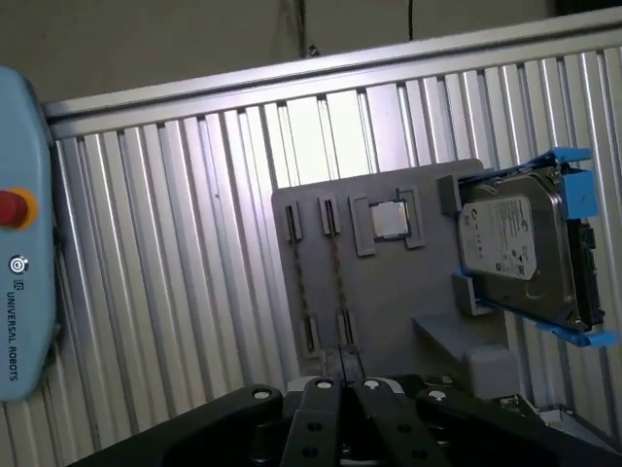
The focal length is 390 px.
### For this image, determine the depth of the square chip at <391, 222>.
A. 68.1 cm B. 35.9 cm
B. 35.9 cm

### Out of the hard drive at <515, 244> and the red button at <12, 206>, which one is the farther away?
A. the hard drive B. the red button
B. the red button

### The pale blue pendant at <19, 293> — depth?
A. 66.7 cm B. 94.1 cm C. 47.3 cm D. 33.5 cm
D. 33.5 cm

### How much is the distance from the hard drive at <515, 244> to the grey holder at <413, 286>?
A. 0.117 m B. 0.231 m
A. 0.117 m

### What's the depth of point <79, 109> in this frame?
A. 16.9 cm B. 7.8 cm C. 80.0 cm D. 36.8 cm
D. 36.8 cm

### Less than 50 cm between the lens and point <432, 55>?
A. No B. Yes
B. Yes

